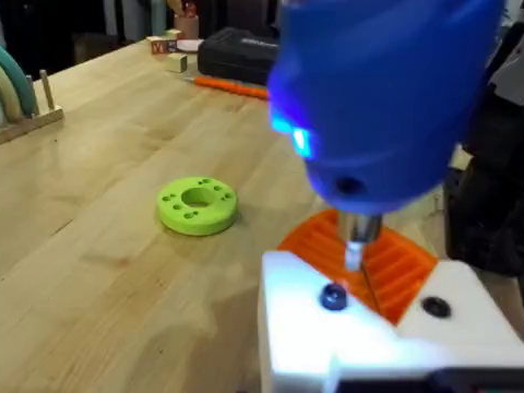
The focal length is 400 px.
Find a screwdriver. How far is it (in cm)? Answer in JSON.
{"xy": [379, 98], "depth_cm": 7.3}
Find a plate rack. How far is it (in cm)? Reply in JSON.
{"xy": [6, 135], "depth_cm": 53.8}
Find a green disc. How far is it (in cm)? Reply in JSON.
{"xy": [197, 205], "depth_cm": 45.4}
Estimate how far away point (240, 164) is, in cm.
54.3
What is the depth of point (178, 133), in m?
0.602
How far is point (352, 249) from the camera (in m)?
0.136
